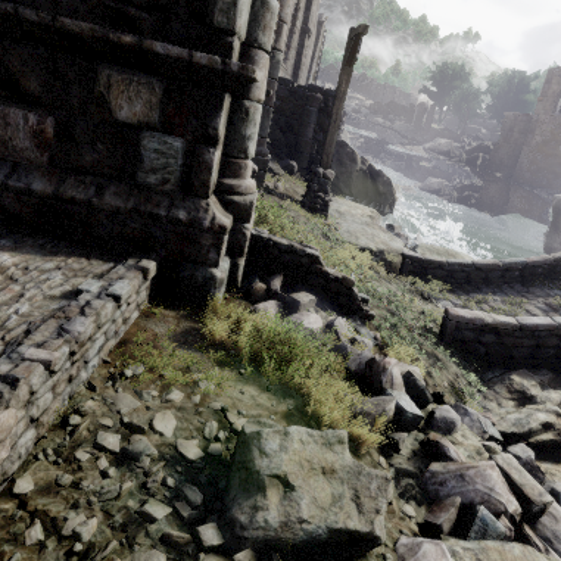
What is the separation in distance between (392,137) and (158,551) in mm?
73514

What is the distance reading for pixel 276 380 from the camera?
196 inches

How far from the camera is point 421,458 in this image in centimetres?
488

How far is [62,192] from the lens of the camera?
547cm

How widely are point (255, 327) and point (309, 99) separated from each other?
459 inches

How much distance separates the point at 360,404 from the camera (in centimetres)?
519

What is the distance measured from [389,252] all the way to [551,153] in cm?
3961

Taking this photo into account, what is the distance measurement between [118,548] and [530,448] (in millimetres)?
5777

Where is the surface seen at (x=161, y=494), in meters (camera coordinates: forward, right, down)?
(3.43, -0.77, 1.43)

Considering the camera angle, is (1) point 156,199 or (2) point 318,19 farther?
(2) point 318,19

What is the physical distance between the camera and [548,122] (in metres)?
42.4

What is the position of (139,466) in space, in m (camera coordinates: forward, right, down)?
(3.55, -0.95, 1.28)

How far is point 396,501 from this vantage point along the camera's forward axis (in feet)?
14.4

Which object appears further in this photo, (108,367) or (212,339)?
(212,339)

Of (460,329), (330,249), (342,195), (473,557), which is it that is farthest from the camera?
(342,195)

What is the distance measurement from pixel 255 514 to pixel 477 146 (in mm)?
58850

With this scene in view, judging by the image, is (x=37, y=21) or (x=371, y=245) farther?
(x=371, y=245)

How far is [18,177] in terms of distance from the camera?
18.0ft

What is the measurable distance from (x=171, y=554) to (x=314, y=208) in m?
10.2

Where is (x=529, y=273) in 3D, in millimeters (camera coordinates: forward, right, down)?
(11847, 6670, -208)

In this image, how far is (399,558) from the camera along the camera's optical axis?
3.69 meters

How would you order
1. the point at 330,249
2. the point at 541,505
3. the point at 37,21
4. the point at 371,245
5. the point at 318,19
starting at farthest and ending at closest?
1. the point at 318,19
2. the point at 371,245
3. the point at 330,249
4. the point at 37,21
5. the point at 541,505

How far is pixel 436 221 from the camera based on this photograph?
26.6m
